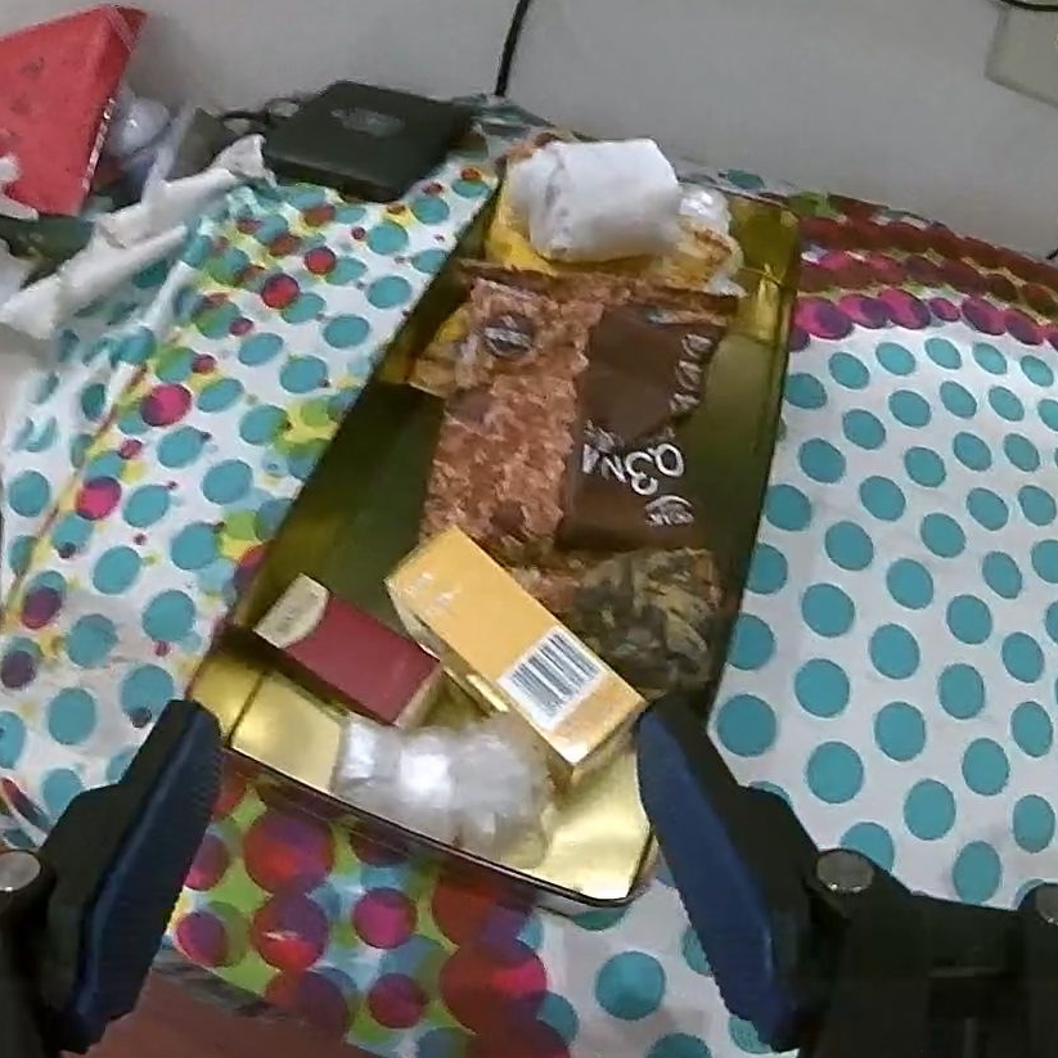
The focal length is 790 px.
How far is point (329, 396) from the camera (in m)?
0.375
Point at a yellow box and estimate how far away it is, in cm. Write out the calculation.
Position in the image: (512, 661)
Opposite edges: (408, 555), (608, 742)
Size in the image = √((608 − 408)² + (742 − 555)²) = 274 px
Real size ≈ 8.5 cm
Depth = focal length × real size ÷ size in the image = 790 × 8.5 ÷ 274 = 24.5 cm
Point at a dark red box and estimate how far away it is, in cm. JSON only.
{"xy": [358, 661], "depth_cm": 25.9}
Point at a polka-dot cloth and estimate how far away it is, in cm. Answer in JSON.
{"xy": [1020, 539], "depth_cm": 29.5}
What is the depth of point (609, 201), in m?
0.299
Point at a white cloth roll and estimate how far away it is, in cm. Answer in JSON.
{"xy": [602, 198], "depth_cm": 29.9}
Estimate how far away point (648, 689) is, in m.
0.238
